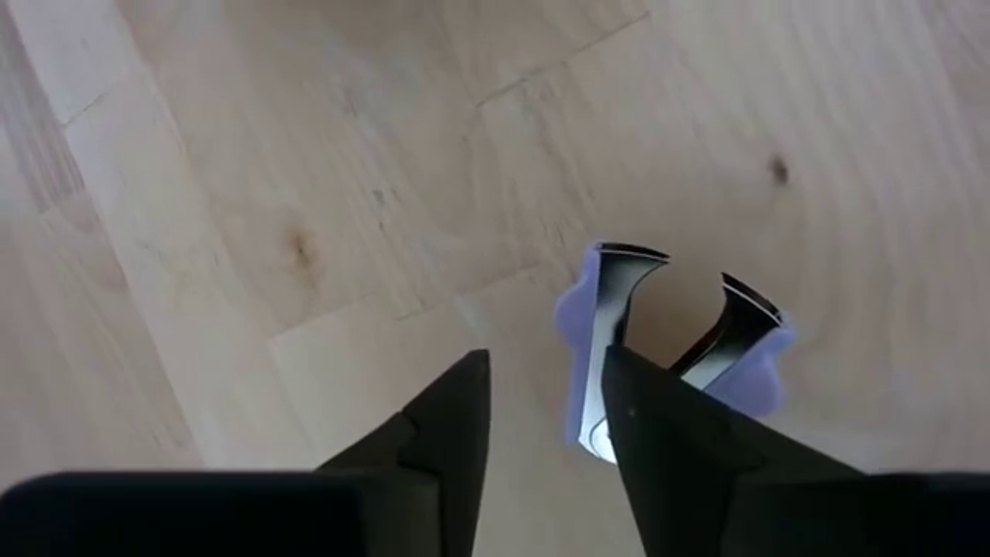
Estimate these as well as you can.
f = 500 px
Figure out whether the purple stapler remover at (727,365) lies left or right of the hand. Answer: Right
